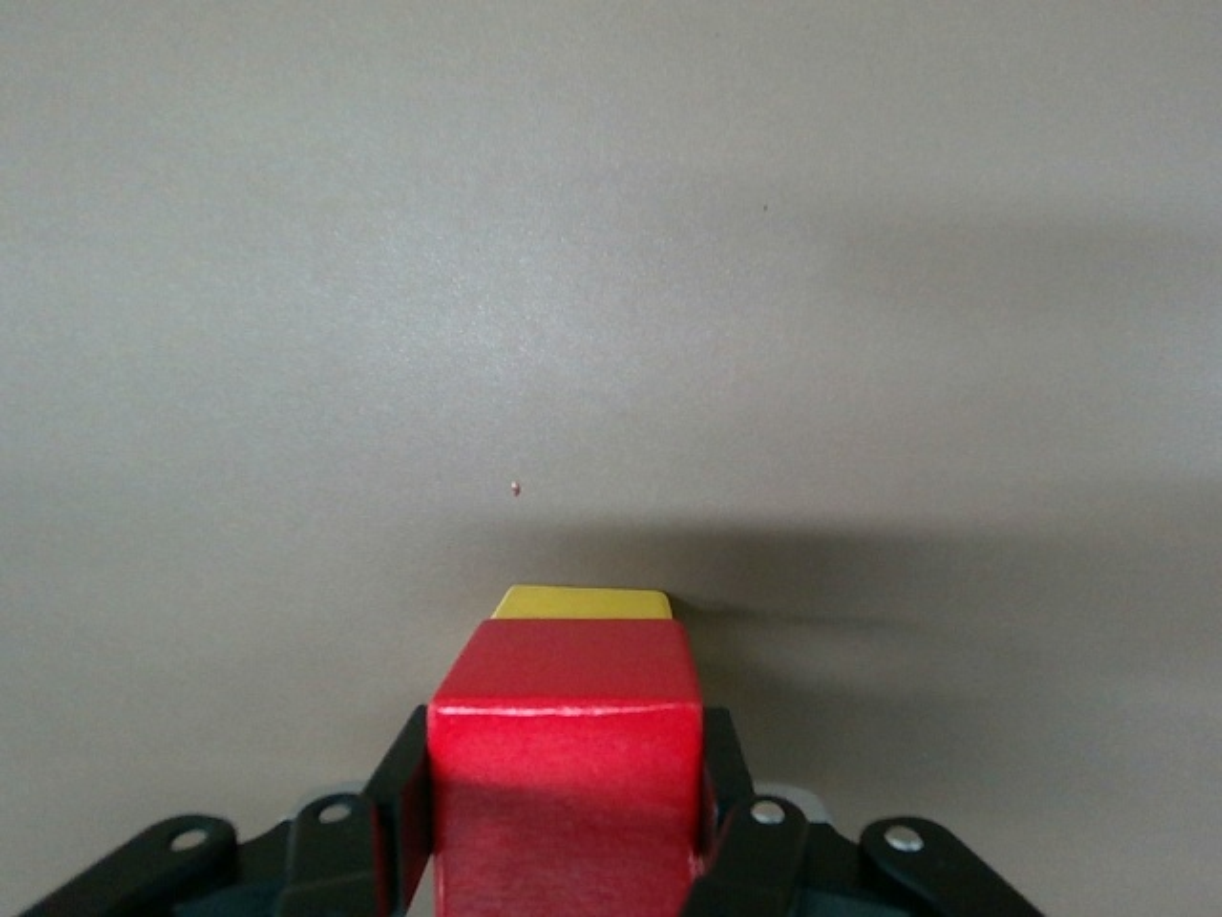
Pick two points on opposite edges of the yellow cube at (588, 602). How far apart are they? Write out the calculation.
Actual size ≈ 4.9 cm
Opposite edges: (501, 602), (669, 602)
Apparent size = 669 − 501 = 168 px
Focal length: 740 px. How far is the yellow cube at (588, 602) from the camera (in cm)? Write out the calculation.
Depth = focal length × actual size ÷ apparent size = 740 × 4.9 ÷ 168 = 21.6 cm
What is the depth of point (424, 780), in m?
0.136
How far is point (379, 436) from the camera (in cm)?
22.8
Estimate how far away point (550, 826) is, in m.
0.142
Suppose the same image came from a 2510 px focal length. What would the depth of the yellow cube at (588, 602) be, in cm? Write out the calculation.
Depth = focal length × actual size ÷ apparent size = 2510 × 4.9 ÷ 168 = 73.2 cm
